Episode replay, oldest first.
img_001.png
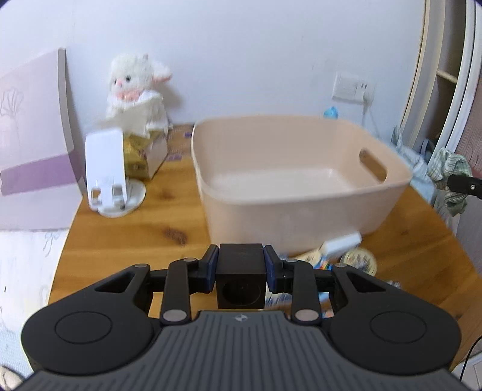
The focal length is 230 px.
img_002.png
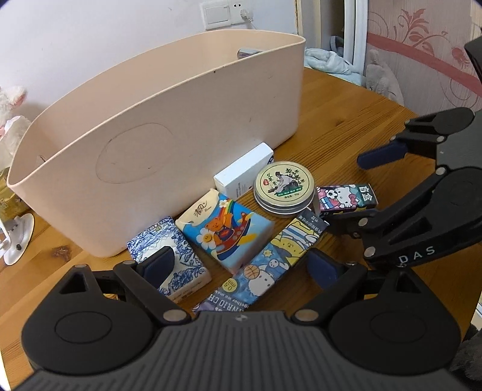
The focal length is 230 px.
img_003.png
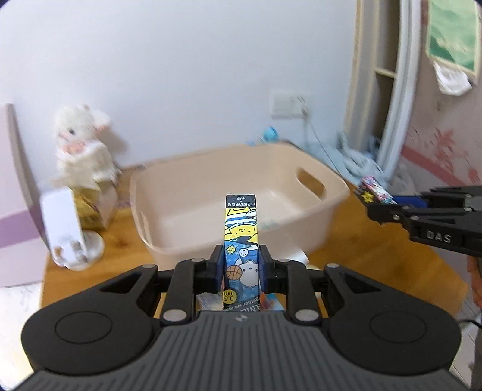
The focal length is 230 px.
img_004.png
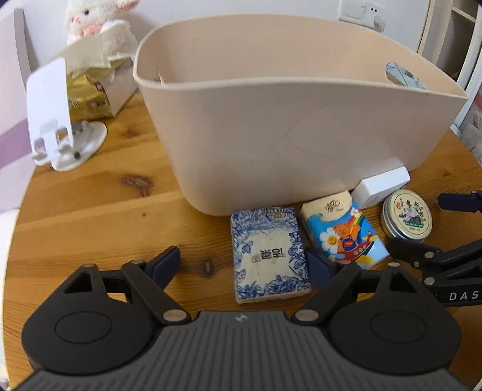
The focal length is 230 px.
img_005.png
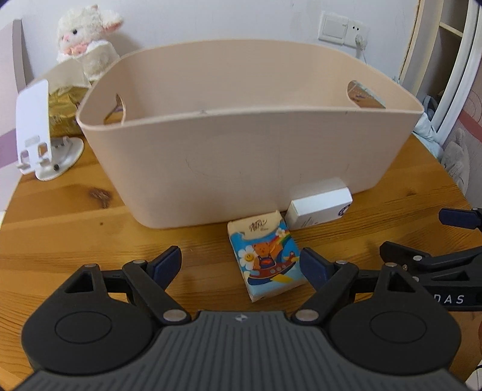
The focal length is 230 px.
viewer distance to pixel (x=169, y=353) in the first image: 1.7 inches
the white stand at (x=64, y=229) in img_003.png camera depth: 10.7 inches
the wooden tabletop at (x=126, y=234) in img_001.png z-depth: 11.8 inches
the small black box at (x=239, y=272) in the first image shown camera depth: 4.6 inches
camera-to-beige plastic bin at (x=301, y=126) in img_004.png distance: 4.0 inches
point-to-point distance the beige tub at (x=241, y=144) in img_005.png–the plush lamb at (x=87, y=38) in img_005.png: 17.0 inches
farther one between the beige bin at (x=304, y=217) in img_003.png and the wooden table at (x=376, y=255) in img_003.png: The wooden table
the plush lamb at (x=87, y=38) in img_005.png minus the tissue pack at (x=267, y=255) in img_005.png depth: 4.4 inches
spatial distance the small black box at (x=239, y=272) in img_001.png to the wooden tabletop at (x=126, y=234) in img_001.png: 9.9 inches
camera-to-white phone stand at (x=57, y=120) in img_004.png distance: 6.8 inches
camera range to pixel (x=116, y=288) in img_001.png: 3.1 inches
